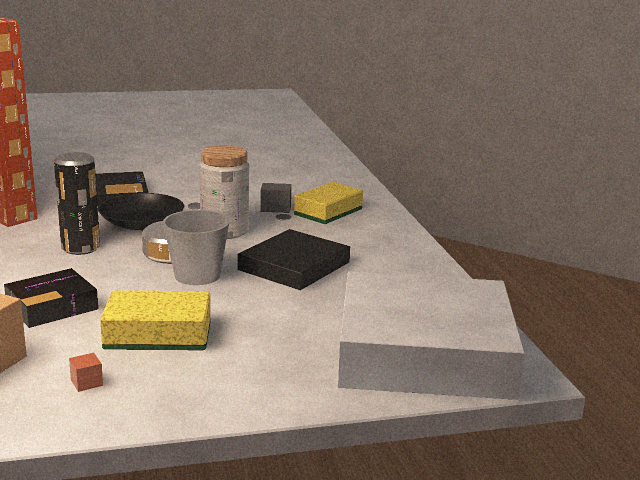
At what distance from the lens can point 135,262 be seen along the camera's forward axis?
1183 mm

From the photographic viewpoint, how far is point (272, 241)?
47.34 inches

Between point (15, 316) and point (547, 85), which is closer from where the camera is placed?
point (15, 316)

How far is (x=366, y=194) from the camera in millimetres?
1479

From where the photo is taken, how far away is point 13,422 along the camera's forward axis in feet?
2.706

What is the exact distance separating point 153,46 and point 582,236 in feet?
6.827

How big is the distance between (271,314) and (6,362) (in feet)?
1.007

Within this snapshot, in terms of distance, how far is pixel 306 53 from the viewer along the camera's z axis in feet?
11.725

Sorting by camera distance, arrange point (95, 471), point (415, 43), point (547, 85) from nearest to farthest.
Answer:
point (95, 471) → point (547, 85) → point (415, 43)

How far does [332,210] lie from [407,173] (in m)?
2.201

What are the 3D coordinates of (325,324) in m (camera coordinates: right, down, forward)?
(0.007, 0.100, 1.032)

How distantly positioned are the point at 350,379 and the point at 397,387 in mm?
49

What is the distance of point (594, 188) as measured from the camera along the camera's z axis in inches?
123.66

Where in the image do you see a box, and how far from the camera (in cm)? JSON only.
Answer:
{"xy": [429, 336], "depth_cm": 89.5}

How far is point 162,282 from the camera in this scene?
112.6cm

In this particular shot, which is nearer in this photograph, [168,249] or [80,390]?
[80,390]

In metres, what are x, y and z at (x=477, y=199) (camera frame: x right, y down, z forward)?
(0.614, -0.158, 3.388)

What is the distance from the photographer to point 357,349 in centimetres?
88.2
